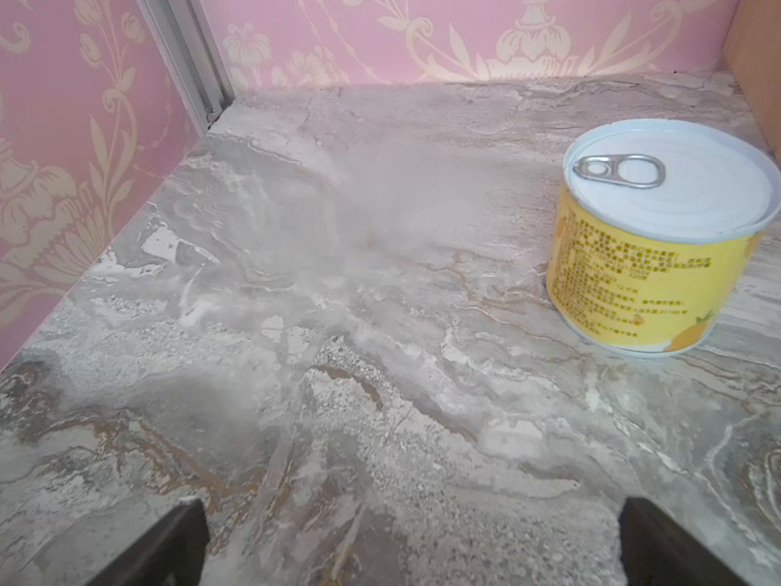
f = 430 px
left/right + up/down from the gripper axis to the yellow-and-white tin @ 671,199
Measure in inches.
Move the gripper 3.7 in to the right and 1.6 in up.

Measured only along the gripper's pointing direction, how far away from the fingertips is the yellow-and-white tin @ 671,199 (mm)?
90 mm or so.

